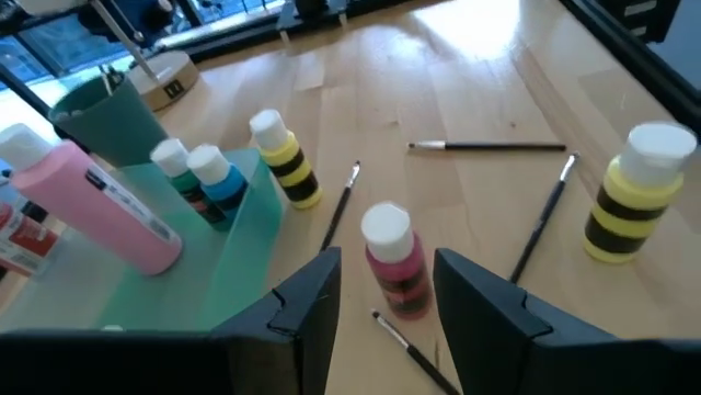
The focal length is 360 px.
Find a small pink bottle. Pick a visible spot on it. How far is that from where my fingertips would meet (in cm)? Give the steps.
Where the fingertips would meet: pixel (386, 263), depth ≈ 11.0 cm
Small pink bottle: pixel (392, 247), depth ≈ 18.6 cm
Forward = object depth - fingertip depth = 18.6 - 11.0 = 7.6 cm
Right of the fingertips ≈ 1.0 cm
Down from the fingertips ≈ 0.5 cm
Distance = sqrt(forward^2 + right^2 + down^2) = sqrt(7.6^2 + 1.0^2 + 0.5^2) = 7.7 cm
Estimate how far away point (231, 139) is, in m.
0.465
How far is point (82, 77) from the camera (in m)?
3.393
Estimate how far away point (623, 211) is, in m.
0.202
